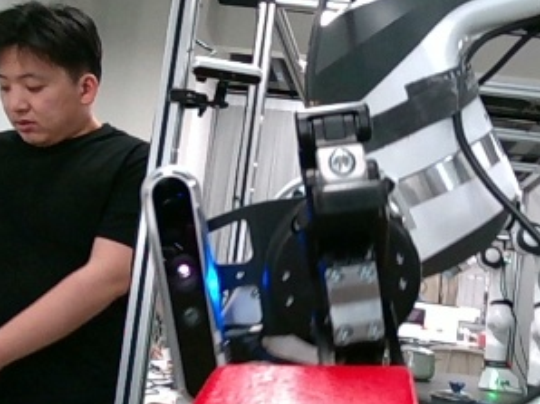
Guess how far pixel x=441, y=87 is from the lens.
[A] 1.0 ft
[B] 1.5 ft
B
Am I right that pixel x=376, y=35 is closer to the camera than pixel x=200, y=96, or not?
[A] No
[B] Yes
B
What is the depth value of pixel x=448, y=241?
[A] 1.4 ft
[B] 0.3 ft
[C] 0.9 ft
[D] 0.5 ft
A
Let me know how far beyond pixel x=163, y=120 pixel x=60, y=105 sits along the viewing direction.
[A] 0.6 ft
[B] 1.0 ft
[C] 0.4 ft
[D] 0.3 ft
A
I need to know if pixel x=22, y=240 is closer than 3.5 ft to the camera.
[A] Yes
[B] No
B
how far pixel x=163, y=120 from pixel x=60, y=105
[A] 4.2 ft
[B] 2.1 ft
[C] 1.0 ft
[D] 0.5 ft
C
